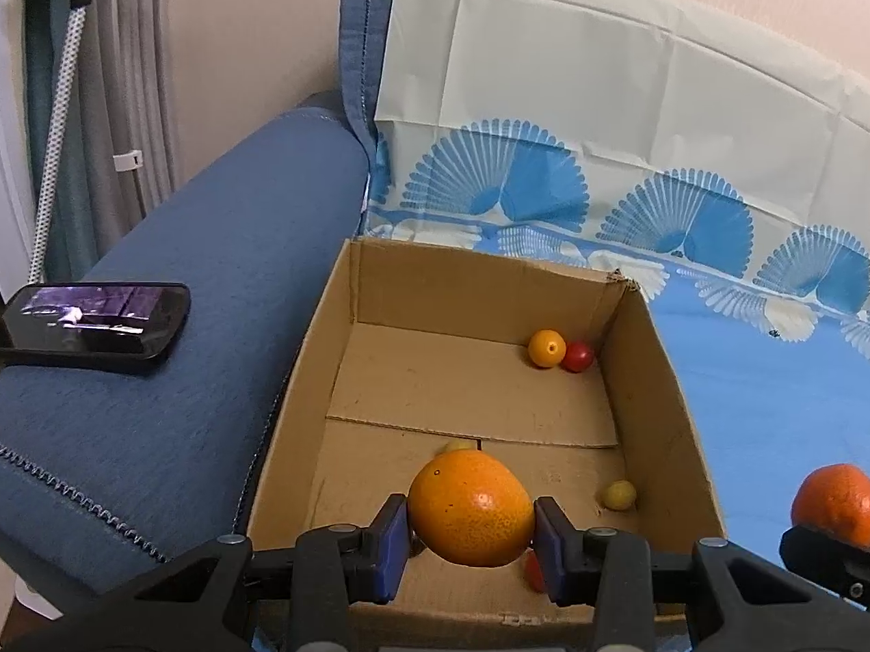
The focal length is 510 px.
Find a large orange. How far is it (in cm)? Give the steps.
Position in the image: (472, 512)
Edge pixels: (428, 462), (513, 560)
Size in the image = sqrt((513 - 428)^2 + (560 - 462)^2) = 130 px
Actual size: about 3.7 cm
Depth = focal length * actual size / size in the image = 510 * 3.7 / 130 = 14.5 cm
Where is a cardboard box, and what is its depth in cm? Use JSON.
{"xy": [411, 361], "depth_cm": 49.8}
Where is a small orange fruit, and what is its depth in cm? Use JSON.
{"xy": [836, 499], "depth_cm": 14.3}
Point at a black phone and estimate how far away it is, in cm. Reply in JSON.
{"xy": [111, 327], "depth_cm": 26.7}
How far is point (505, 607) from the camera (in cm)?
33.8
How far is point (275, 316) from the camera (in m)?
0.396
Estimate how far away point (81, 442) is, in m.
0.224
